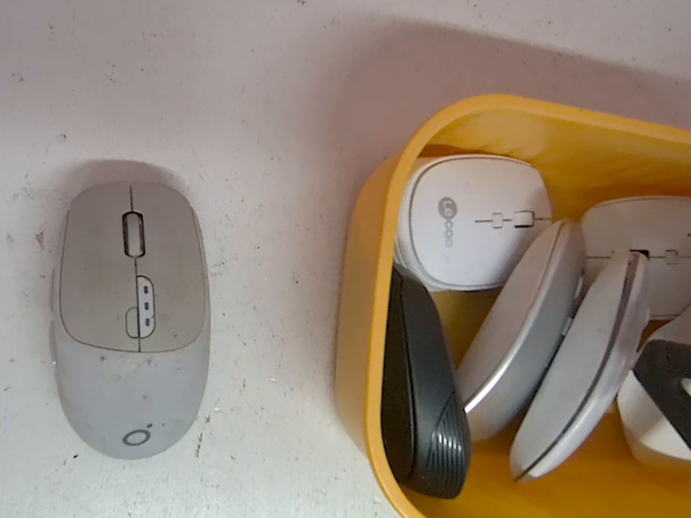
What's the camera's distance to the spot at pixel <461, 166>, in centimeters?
The camera is 28.2 centimeters from the spot at pixel <461, 166>.
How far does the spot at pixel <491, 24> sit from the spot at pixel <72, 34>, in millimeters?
Somewhere around 207 millimeters.
